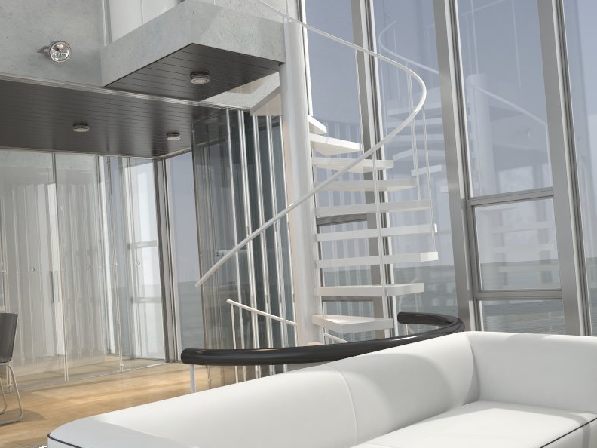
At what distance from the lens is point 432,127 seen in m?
5.81

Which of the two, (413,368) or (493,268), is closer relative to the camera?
(413,368)

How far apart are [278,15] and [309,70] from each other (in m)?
0.62

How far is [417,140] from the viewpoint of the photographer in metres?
5.93

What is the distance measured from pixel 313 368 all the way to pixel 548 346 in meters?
1.30

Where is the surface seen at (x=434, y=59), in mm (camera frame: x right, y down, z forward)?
(1180, -1428, 5789)

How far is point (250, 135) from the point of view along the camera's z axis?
6.52 meters

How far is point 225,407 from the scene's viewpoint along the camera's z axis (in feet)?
8.40

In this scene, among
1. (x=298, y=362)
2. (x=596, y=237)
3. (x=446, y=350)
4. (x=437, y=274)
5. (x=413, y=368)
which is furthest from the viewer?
(x=437, y=274)

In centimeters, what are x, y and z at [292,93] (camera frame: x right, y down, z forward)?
(-4, -98, 503)

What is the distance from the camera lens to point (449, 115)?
555 centimetres

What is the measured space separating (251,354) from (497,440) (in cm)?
162

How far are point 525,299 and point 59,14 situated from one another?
13.8 feet

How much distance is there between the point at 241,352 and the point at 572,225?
2.59m

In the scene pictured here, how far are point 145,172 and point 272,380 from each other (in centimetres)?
636

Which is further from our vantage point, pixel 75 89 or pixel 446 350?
pixel 75 89

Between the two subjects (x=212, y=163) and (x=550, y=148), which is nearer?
(x=550, y=148)

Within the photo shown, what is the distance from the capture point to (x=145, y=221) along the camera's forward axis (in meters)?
8.69

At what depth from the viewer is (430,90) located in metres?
5.83

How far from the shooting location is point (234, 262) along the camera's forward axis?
623cm

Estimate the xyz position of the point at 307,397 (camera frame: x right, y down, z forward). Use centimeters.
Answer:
(4, 73, 283)

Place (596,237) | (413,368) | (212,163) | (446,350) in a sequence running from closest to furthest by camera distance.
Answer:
(413,368) < (446,350) < (596,237) < (212,163)

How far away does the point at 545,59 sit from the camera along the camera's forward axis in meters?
4.93
